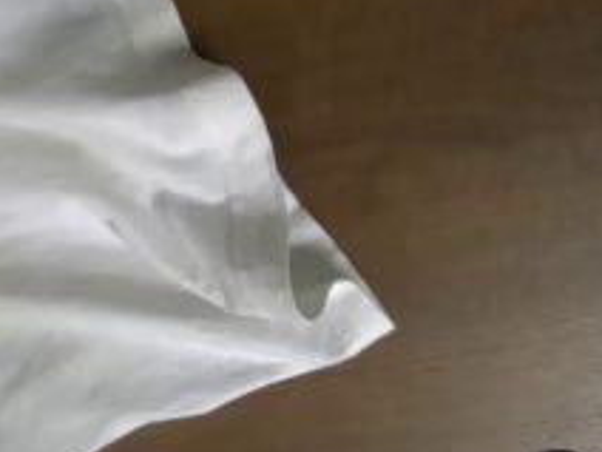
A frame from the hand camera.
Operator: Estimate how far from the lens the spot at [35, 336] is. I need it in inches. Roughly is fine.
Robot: 14 in
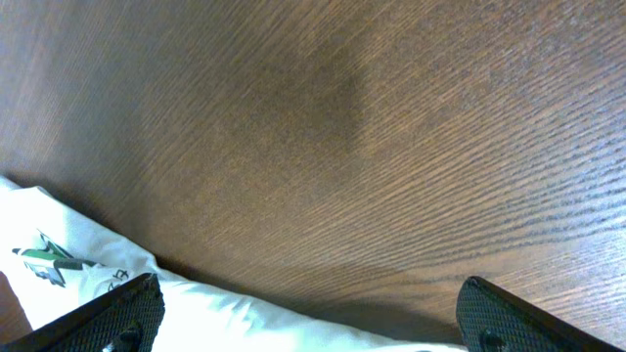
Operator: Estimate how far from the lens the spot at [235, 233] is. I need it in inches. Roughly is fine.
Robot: 10 in
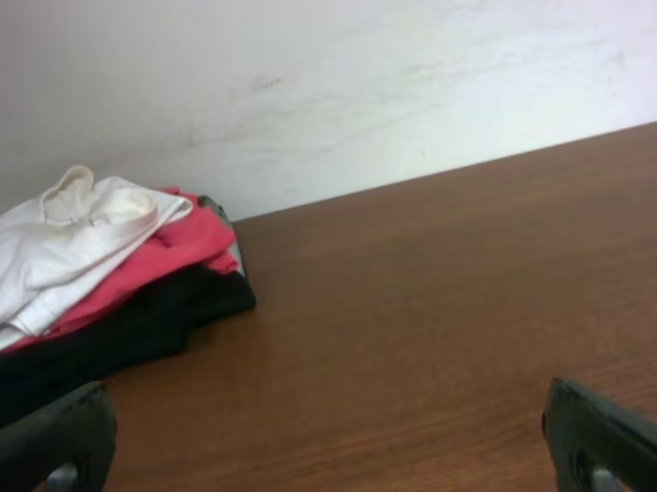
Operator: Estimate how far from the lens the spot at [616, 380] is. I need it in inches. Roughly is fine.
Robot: 11 in
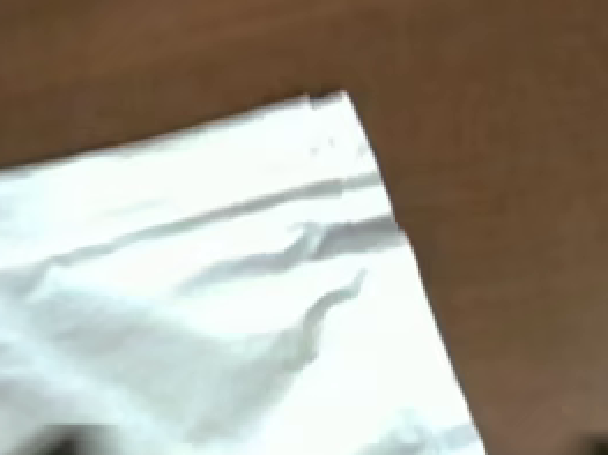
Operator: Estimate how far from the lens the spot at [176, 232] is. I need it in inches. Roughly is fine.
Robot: 15 in
